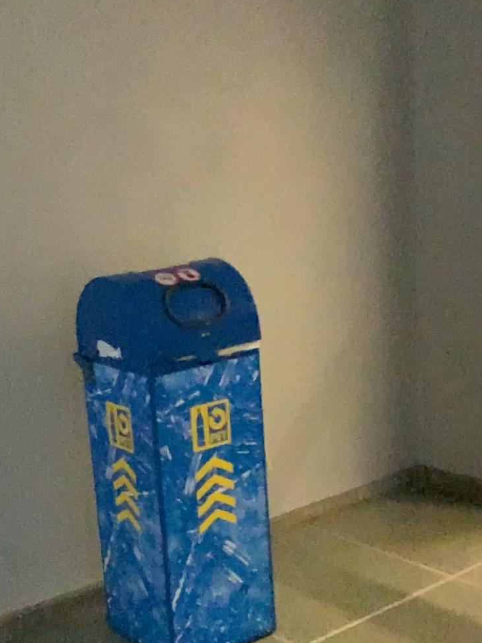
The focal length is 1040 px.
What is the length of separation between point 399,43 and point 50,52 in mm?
1493

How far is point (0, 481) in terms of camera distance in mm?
3031

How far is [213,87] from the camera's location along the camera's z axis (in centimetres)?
340

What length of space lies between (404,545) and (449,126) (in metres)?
1.51

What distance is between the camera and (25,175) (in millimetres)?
2988

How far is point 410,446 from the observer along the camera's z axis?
13.8ft

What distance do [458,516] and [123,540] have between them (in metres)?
1.56

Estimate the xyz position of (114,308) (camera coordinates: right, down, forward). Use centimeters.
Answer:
(-34, -3, 275)

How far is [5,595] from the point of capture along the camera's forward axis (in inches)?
121

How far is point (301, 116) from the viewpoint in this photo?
12.0ft

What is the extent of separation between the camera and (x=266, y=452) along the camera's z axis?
3731 mm

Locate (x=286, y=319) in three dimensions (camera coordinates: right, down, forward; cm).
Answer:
(16, -1, 371)

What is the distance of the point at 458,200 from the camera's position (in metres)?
3.92

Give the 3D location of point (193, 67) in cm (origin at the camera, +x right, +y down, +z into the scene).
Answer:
(-15, -80, 334)

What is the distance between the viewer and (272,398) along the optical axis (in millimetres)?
3694

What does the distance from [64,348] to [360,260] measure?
133 cm
